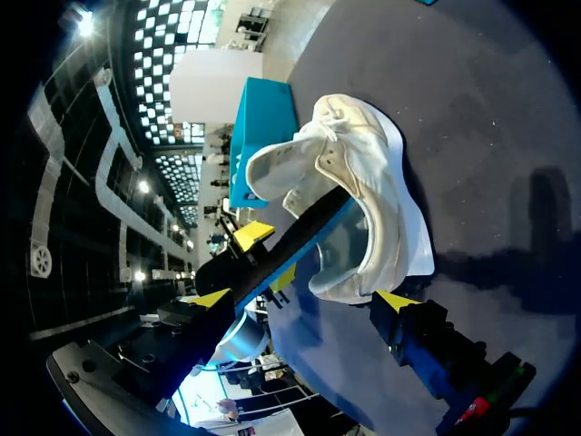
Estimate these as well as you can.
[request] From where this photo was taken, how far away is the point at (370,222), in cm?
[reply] 14.4 cm
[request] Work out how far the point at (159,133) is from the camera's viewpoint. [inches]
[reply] 200.1 in
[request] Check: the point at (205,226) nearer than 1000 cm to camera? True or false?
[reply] true
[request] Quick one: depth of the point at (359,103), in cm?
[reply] 20.5 cm
